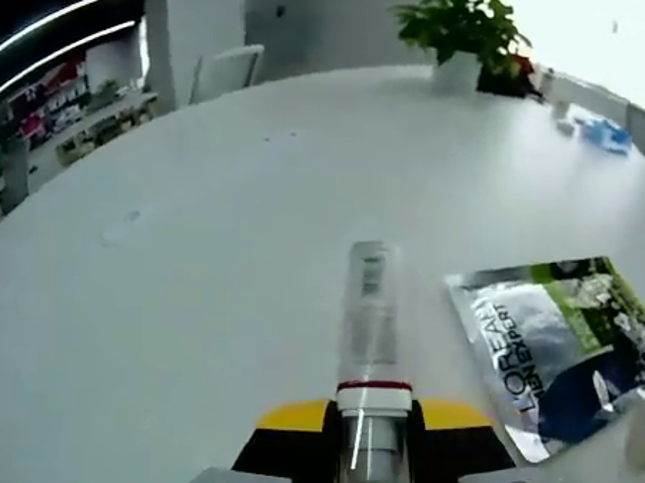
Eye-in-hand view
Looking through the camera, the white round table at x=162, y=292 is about 7.2 inches away.
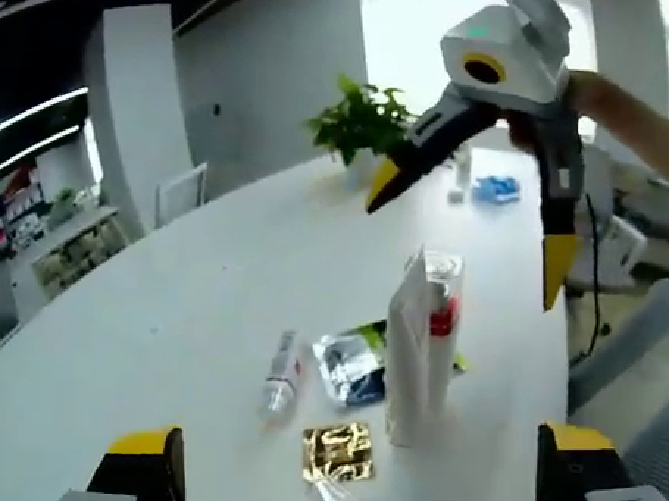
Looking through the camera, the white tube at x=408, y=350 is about 6.2 inches away.
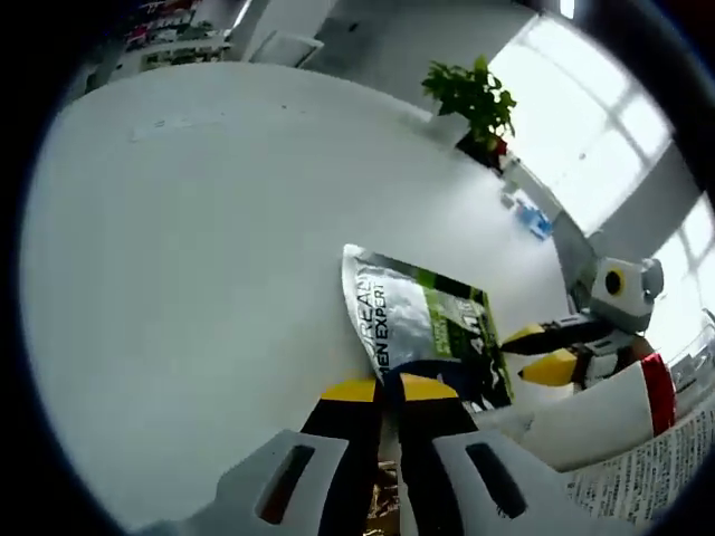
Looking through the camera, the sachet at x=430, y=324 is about 6.6 inches away.
